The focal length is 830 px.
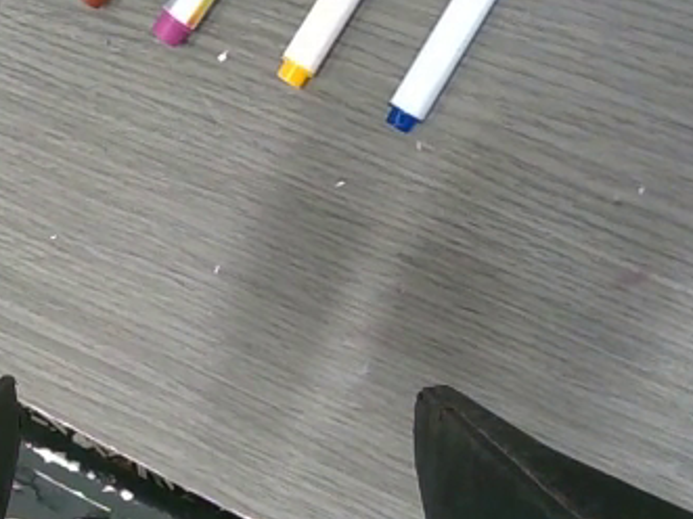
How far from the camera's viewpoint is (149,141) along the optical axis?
0.793 ft

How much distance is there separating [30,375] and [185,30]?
0.400 ft

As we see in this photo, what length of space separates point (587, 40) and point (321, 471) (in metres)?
0.138

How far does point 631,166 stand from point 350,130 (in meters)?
0.072

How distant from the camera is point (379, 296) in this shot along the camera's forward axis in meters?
0.235

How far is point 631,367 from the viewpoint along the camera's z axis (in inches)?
8.87

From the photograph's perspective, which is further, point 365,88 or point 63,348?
point 63,348

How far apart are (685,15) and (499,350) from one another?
9.4 centimetres

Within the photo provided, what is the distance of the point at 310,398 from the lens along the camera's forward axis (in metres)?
0.242

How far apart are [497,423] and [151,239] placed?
0.151 meters

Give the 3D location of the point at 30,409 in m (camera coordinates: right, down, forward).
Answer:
(-0.106, 0.050, 0.262)

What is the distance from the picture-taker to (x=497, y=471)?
107 mm

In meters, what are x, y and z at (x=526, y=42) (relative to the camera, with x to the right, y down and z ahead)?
(0.045, -0.055, 0.220)

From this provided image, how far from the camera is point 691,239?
0.719 feet

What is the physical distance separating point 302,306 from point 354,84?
64 millimetres

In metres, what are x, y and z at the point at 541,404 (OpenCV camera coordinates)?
(0.052, 0.040, 0.231)

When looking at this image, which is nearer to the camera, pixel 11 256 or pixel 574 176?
pixel 574 176

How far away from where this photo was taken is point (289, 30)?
230 millimetres

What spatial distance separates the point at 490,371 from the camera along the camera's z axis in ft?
0.760

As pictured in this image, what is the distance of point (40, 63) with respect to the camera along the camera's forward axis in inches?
9.65
